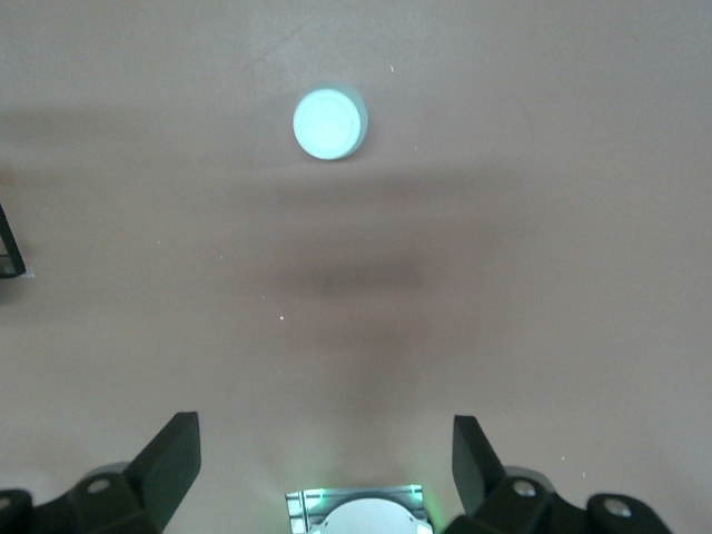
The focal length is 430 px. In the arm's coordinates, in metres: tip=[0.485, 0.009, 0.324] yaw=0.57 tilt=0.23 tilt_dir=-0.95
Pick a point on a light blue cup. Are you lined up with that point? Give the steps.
Light blue cup: pixel (332, 114)
Where the gripper would land: (341, 222)
Offset right in the image ~ -0.005 m
Offset up in the image ~ 0.113 m
Image right, in the arm's axes = (cos(yaw), sin(yaw)) = (cos(0.57), sin(0.57)) = (0.842, 0.540)
Image up, in the arm's axes = (-sin(yaw), cos(yaw)) = (-0.540, 0.842)
Move = offset right * image right + offset up * image up = -0.005 * (0.842, 0.540) + 0.113 * (-0.540, 0.842) = (-0.065, 0.092) m
Goal = tip + move = (0.485, 0.009) + (-0.065, 0.092) = (0.420, 0.101) m
Length of the move = sqrt((-0.065)**2 + 0.092**2) = 0.113 m
Lined up (within 0.02 m)? 0.113 >= 0.02, so no
